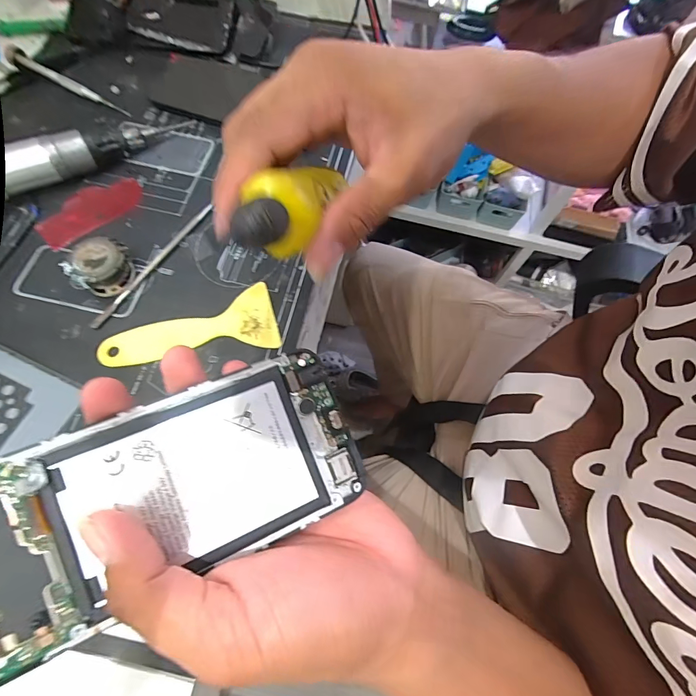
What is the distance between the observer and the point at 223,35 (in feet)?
1.230

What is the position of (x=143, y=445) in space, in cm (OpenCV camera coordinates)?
(-8.2, 3.9, 15.3)

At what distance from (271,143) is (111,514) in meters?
0.158

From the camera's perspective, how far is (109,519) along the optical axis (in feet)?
0.446

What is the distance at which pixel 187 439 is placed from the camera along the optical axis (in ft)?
0.516

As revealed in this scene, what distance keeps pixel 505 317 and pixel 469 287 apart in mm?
65

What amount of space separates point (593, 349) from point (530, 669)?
0.742ft

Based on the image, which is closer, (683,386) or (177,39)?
(683,386)

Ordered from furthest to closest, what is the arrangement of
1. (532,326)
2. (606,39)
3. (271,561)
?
(606,39) > (532,326) > (271,561)

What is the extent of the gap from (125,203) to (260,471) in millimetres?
275

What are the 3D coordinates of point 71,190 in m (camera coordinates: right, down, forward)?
(-0.230, -0.131, 0.317)

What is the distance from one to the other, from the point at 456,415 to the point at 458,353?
7.9 cm

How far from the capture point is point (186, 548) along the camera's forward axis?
0.493 feet

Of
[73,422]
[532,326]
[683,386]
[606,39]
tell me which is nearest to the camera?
[683,386]

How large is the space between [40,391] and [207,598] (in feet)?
0.693

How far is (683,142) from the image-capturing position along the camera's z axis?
248mm

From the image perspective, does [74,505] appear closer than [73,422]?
Yes

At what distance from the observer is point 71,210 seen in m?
0.310

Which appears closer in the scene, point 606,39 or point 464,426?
point 464,426

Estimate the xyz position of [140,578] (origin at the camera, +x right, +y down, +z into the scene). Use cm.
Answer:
(-6.9, 7.6, 12.6)

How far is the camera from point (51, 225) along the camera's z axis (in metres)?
0.305

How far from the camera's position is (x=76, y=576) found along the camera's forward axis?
141mm

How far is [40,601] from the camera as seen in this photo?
0.444 feet
